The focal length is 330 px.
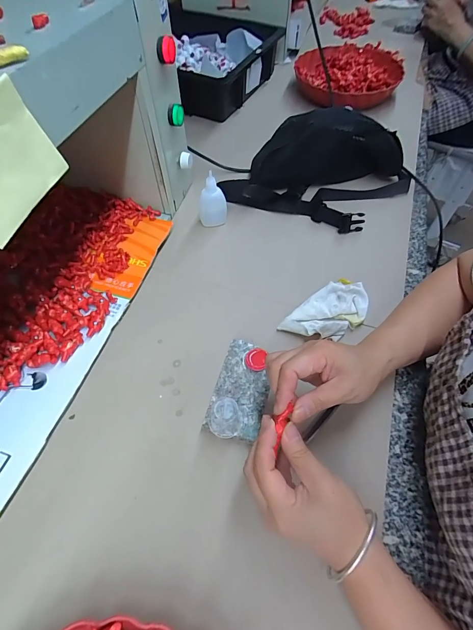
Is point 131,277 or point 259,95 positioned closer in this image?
point 131,277

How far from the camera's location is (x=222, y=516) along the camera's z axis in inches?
13.18

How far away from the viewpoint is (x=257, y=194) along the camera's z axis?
579 mm

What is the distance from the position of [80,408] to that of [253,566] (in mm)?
242

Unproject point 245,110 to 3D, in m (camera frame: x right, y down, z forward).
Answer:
(0.023, -0.505, 0.826)

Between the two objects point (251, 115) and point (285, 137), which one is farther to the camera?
point (251, 115)

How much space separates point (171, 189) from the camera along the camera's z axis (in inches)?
22.68

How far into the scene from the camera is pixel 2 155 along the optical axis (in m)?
0.251

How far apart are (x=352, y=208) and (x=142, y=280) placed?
0.393m

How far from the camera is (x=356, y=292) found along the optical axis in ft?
1.503

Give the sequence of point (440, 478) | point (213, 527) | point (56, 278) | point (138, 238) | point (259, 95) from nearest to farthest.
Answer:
point (440, 478)
point (213, 527)
point (56, 278)
point (138, 238)
point (259, 95)

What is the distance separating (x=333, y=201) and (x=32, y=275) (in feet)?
1.639

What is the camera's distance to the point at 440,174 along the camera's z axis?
127.3cm

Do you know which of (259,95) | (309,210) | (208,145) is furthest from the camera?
(259,95)

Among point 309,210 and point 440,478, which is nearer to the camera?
point 440,478

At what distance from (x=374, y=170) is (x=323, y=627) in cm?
65.8

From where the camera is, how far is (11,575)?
303mm

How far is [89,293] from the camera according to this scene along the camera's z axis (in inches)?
17.84

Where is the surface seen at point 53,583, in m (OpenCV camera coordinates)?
(-0.165, 0.242, 0.301)

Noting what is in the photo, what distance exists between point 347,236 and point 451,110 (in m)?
0.897

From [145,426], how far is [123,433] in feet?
0.081

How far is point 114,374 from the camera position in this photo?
1.331ft

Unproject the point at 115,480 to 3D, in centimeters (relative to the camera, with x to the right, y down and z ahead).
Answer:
(-12.6, 17.4, 35.0)
